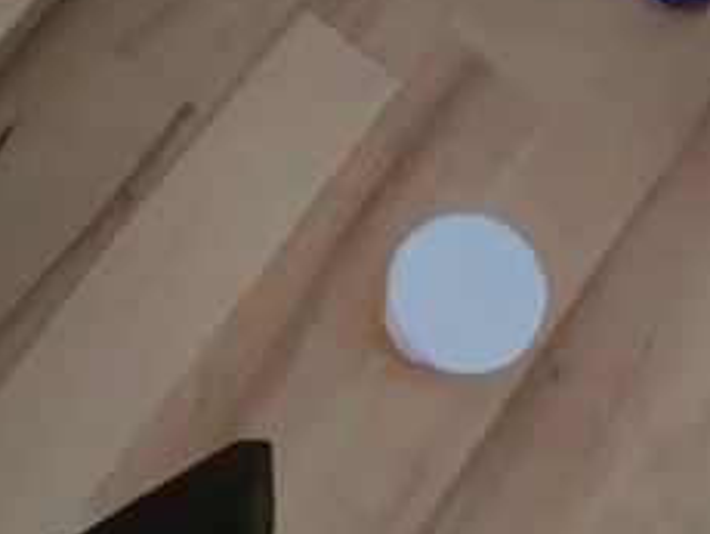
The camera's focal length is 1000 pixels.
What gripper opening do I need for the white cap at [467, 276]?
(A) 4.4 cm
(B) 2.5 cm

A

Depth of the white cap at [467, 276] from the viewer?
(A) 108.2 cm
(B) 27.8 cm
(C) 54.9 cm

B

